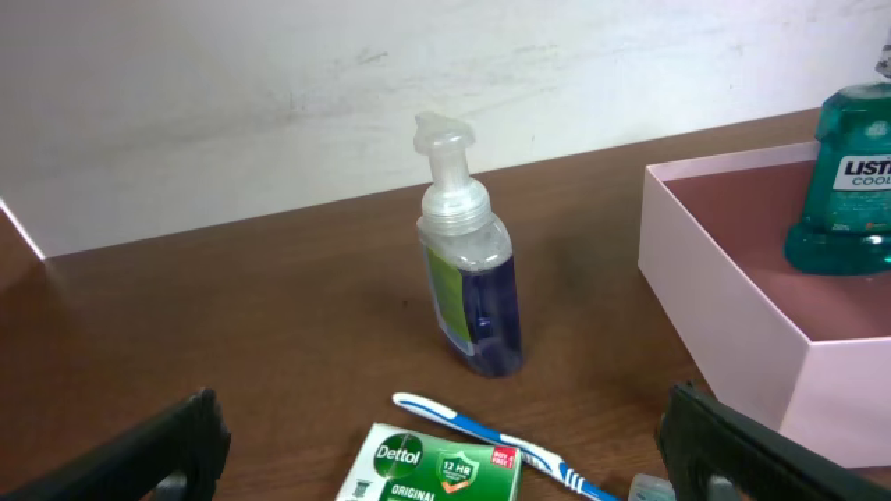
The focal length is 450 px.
1. How distant is the spray bottle seen at x=468, y=251 from the gripper fingertips? In metres, please.
About 0.172 metres.
2. alignment move for the soap box seen at x=415, y=466? In metres, please.
Left by 0.016 metres and down by 0.132 metres.
3. How far is it, along the gripper's heading, from the fingertips to the teal bottle seen at x=840, y=237? In metres, please.
About 0.221 metres.
4. In gripper coordinates, how is the toothbrush seen at x=549, y=464 offset from the fingertips? In metres, please.
Right by 0.056 metres, down by 0.139 metres and forward by 0.098 metres.
5. After going 0.2 metres forward, am I still short of the soap box seen at x=415, y=466? Reply YES or NO.
NO.
6. State the lateral offset of the teal bottle seen at x=840, y=237 with respect to the gripper tips. In metres, please.
Right by 0.280 metres.
